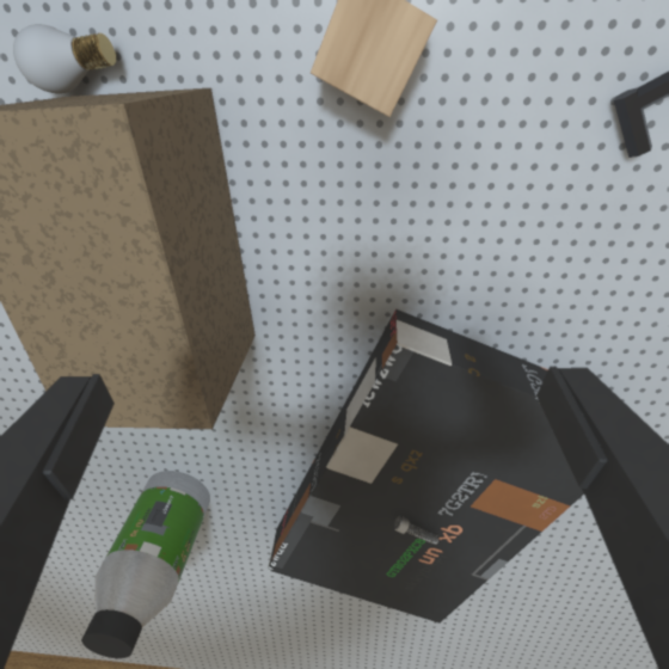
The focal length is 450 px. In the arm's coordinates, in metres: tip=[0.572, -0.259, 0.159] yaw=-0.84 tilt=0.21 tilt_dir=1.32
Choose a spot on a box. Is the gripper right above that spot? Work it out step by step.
Box: at (124, 251)
Where the gripper would land: (356, 214)
Gap right in the picture ~ -0.076 m
Gap up in the picture ~ 0.009 m (measured in the arm's xy plane; from this camera angle, the point appears below the landing spot)
Picture right, in the arm's axes = (cos(yaw), sin(yaw)) = (cos(-0.84), sin(-0.84)) = (0.667, -0.745)
Picture up, in the arm's axes = (-sin(yaw), cos(yaw)) = (0.745, 0.667)
Move = gap right * picture right + gap up * picture up = -0.076 * (0.667, -0.745) + 0.009 * (0.745, 0.667) = (-0.044, 0.063) m
Goal = tip + move = (0.572, -0.259) + (-0.044, 0.063) = (0.528, -0.196) m
Distance to move = sqrt((-0.044)**2 + 0.063**2) = 0.077 m
Lined up (within 0.02 m)? 0.077 >= 0.02, so no
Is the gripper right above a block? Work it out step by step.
Block: at (373, 49)
Where the gripper would land: (356, 214)
Gap right in the picture ~ 0.007 m
Gap up in the picture ~ 0.069 m
Picture right, in the arm's axes = (cos(yaw), sin(yaw)) = (cos(-0.84), sin(-0.84)) = (0.667, -0.745)
Picture up, in the arm's axes = (-sin(yaw), cos(yaw)) = (0.745, 0.667)
Move = gap right * picture right + gap up * picture up = 0.007 * (0.667, -0.745) + 0.069 * (0.745, 0.667) = (0.056, 0.041) m
Goal = tip + move = (0.572, -0.259) + (0.056, 0.041) = (0.628, -0.218) m
Distance to move = sqrt(0.056**2 + 0.041**2) = 0.069 m
Lined up (within 0.02 m)? 0.069 >= 0.02, so no
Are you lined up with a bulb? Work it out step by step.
Bulb: at (59, 56)
Where the gripper would land: (356, 214)
Gap right in the picture ~ -0.120 m
Gap up in the picture ~ 0.067 m
Picture right, in the arm's axes = (cos(yaw), sin(yaw)) = (cos(-0.84), sin(-0.84)) = (0.667, -0.745)
Picture up, in the arm's axes = (-sin(yaw), cos(yaw)) = (0.745, 0.667)
Move = gap right * picture right + gap up * picture up = -0.120 * (0.667, -0.745) + 0.067 * (0.745, 0.667) = (-0.030, 0.134) m
Goal = tip + move = (0.572, -0.259) + (-0.030, 0.134) = (0.542, -0.125) m
Distance to move = sqrt((-0.030)**2 + 0.134**2) = 0.137 m
Lined up (within 0.02 m)? 0.137 >= 0.02, so no
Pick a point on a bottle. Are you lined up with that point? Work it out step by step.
Bottle: at (146, 562)
Where the gripper would land: (356, 214)
Gap right in the picture ~ -0.123 m
Gap up in the picture ~ -0.203 m
Picture right, in the arm's axes = (cos(yaw), sin(yaw)) = (cos(-0.84), sin(-0.84)) = (0.667, -0.745)
Picture up, in the arm's axes = (-sin(yaw), cos(yaw)) = (0.745, 0.667)
Move = gap right * picture right + gap up * picture up = -0.123 * (0.667, -0.745) + (-0.203) * (0.745, 0.667) = (-0.233, -0.044) m
Goal = tip + move = (0.572, -0.259) + (-0.233, -0.044) = (0.339, -0.303) m
Distance to move = sqrt((-0.233)**2 + (-0.044)**2) = 0.237 m
Lined up (within 0.02 m)? 0.237 >= 0.02, so no
